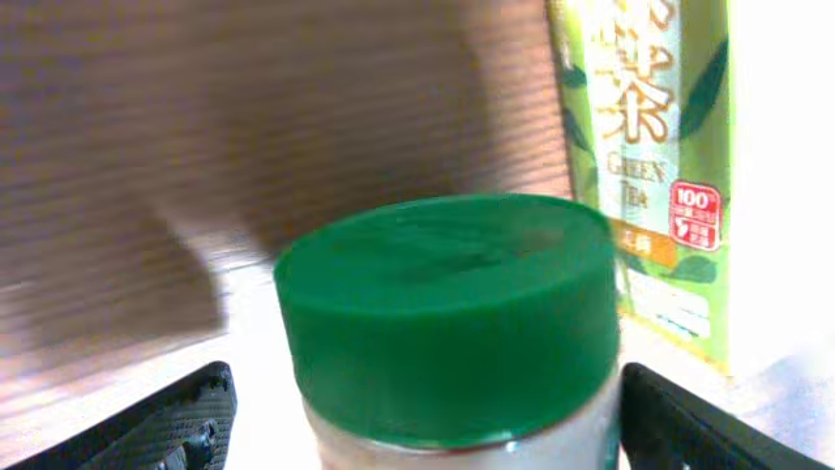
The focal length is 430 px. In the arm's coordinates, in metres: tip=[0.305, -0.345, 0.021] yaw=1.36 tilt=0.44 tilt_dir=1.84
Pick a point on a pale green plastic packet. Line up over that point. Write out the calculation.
Pale green plastic packet: at (642, 47)
Spot straight below the gripper: (376, 327)
Offset right in the image: about 0.051 m
Offset up in the image: about 0.073 m
Image right, in the arm's axes = (cos(yaw), sin(yaw)) = (cos(1.36), sin(1.36)) = (0.209, 0.978)
Image up, in the arm's axes = (-sin(yaw), cos(yaw)) = (-0.978, 0.209)
Move = offset right * image right + offset up * image up = 0.051 * (0.209, 0.978) + 0.073 * (-0.978, 0.209) = (-0.061, 0.065) m
Target = tip + move = (0.305, -0.345) + (-0.061, 0.065) = (0.244, -0.280) m
Distance to move = sqrt((-0.061)^2 + 0.065^2) = 0.089 m
Lined up before moving (within 0.02 m)? 0.089 >= 0.02, so no
